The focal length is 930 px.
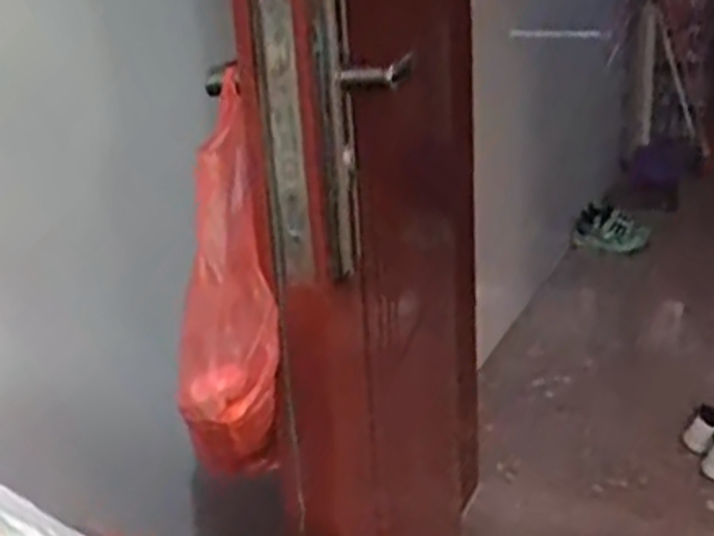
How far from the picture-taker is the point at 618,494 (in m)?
1.729

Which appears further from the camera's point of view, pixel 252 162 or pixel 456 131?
pixel 456 131

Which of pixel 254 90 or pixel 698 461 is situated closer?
pixel 254 90

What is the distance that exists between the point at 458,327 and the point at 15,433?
734 mm

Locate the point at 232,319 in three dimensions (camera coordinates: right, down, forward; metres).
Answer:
(-0.096, 0.040, 0.726)

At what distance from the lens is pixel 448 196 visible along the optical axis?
4.652 ft

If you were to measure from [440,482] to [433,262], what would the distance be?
422mm

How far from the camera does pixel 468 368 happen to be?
1.581 metres

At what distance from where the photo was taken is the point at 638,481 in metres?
1.794

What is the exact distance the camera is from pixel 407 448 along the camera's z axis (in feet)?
5.137

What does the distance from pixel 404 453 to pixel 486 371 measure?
61.7 cm

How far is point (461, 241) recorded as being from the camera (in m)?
1.480

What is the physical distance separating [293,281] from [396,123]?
0.588 m

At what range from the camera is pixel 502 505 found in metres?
1.784

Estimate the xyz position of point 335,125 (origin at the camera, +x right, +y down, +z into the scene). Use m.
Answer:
(-0.016, -0.111, 0.725)

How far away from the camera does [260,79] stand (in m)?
0.693

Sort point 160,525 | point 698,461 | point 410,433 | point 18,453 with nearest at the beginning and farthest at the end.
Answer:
point 18,453 < point 160,525 < point 410,433 < point 698,461

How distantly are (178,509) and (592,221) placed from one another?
181.5 cm

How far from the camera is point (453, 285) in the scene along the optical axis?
144.1 cm

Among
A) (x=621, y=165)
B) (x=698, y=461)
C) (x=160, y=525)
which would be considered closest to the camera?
(x=160, y=525)

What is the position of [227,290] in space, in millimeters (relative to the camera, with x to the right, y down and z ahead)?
(-100, 17, 727)

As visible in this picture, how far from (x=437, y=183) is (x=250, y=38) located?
0.741 metres

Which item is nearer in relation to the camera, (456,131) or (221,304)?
(221,304)
